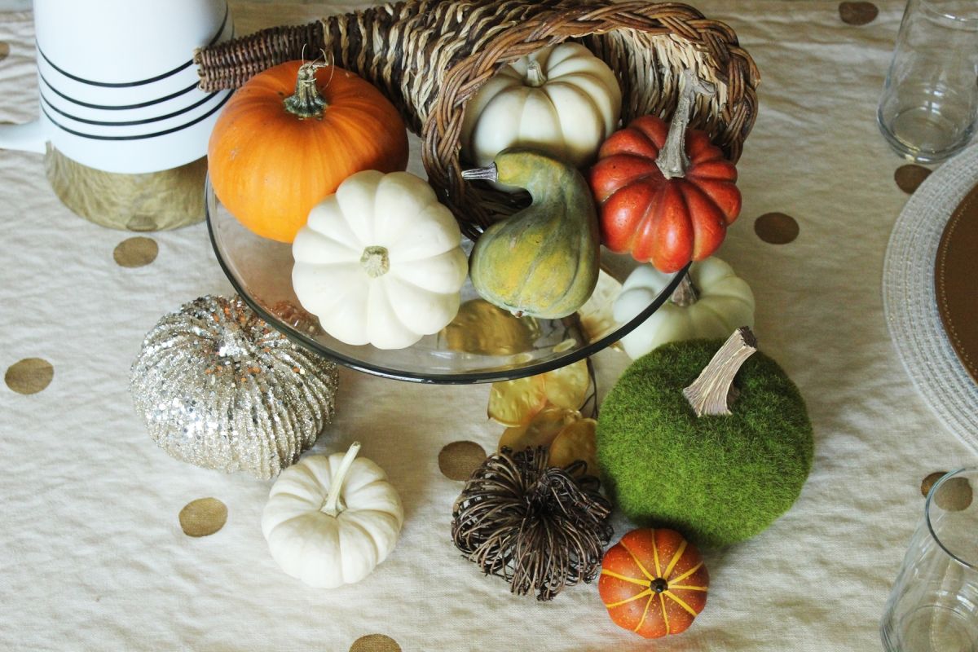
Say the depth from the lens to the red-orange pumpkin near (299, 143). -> 91.3 cm
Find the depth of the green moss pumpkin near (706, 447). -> 88.1 cm
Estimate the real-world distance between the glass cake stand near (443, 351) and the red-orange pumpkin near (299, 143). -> 15.8 cm
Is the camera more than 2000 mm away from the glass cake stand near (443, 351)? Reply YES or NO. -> NO
